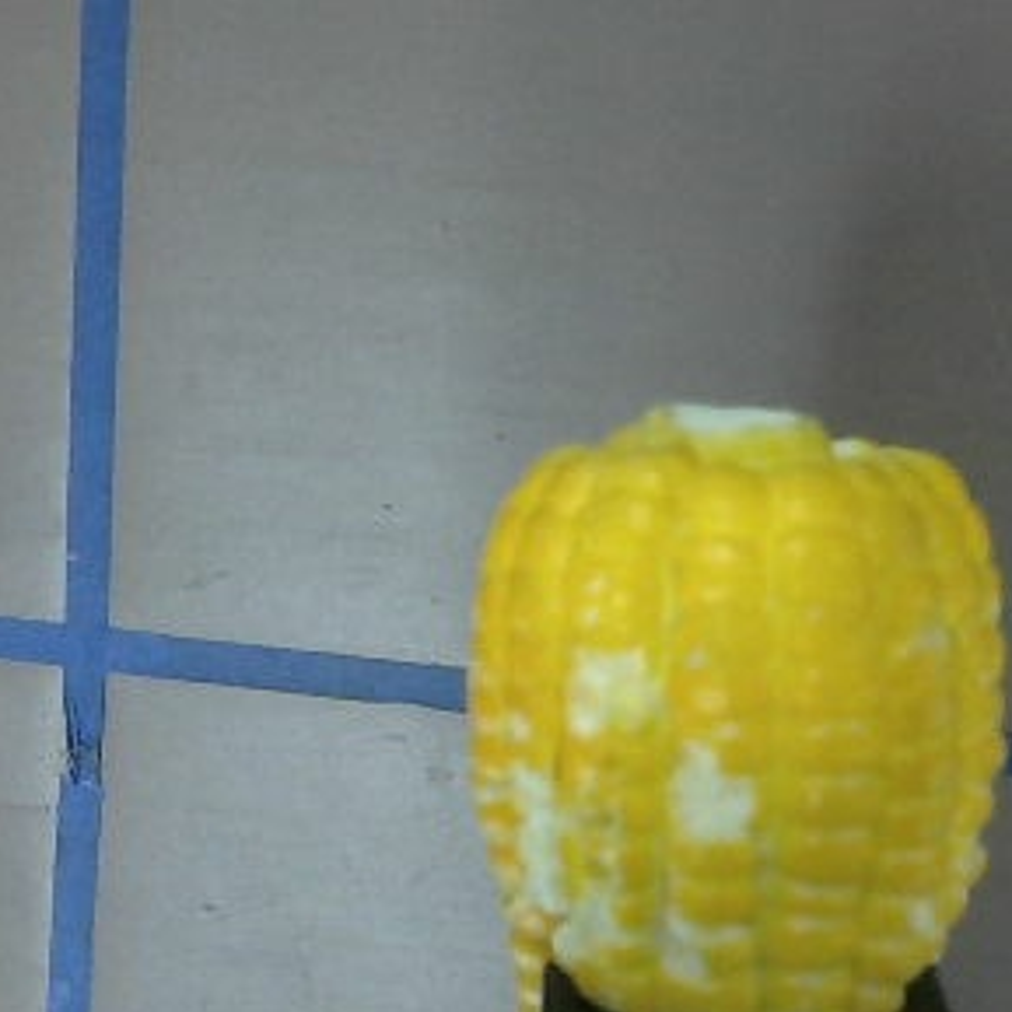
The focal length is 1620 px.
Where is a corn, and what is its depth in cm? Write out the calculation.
Position in the image: (733, 691)
Opposite edges: (491, 859), (982, 859)
Size in the image = 982 - 491 = 491 px
Actual size ≈ 4.5 cm
Depth = focal length * actual size / size in the image = 1620 * 4.5 / 491 = 14.8 cm
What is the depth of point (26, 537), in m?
0.36
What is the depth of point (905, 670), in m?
0.14
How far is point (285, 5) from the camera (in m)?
0.34
